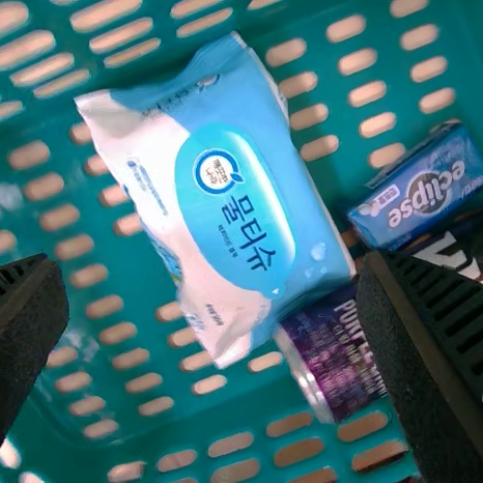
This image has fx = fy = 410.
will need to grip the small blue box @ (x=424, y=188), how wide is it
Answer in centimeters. Best guess: 3.8 cm.
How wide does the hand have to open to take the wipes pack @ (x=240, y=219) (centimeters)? I'd put it at 7.6 cm.
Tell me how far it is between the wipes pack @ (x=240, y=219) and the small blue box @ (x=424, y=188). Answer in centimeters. My estimate is 10.0 cm.
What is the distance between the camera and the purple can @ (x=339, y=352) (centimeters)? Looks like 18.2 cm.
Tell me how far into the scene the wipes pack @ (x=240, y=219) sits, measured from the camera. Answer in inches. That's 7.1 in.
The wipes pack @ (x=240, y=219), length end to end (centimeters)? Maybe 12.5 cm.
